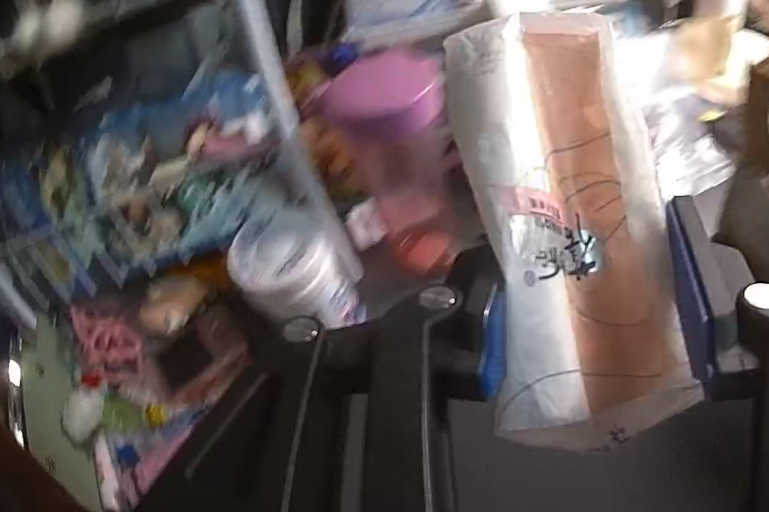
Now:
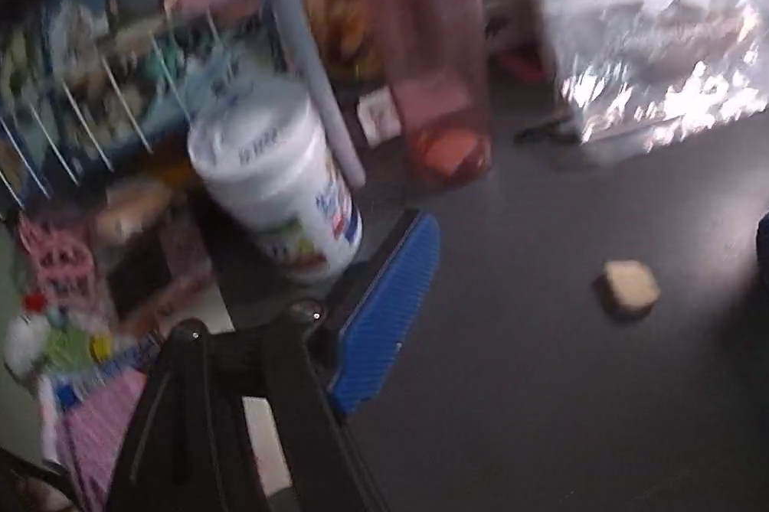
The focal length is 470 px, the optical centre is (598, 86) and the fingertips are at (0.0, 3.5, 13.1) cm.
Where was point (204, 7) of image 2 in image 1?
[228, 156]
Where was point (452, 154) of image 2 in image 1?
[429, 253]
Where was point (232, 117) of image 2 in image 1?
[263, 243]
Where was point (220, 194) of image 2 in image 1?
[256, 299]
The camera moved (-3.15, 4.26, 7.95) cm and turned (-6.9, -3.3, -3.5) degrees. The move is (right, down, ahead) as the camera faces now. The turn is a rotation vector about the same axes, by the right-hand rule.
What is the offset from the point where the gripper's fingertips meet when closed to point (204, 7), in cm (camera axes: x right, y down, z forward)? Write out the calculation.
In image 1: (228, 156)
Lens distortion: too large to triangulate
Depth: about 19.2 cm
Right of the camera: about -22.2 cm
Down from the camera: about -4.5 cm
Offset = (right, down, depth) - fingertips = (-22.2, -4.5, 19.2) - (0.0, 3.5, 13.1) = (-22.2, -8.0, 6.1) cm
Would the fingertips close on that exact spot? no
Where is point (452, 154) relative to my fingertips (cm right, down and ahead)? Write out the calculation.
In image 1: (429, 253)
Lens distortion: too large to triangulate
Depth: about 26.0 cm
Right of the camera: about -8.4 cm
Down from the camera: about 3.9 cm
Offset = (right, down, depth) - fingertips = (-8.4, 3.9, 26.0) - (0.0, 3.5, 13.1) = (-8.4, 0.4, 12.9) cm
Would the fingertips close on that exact spot? no
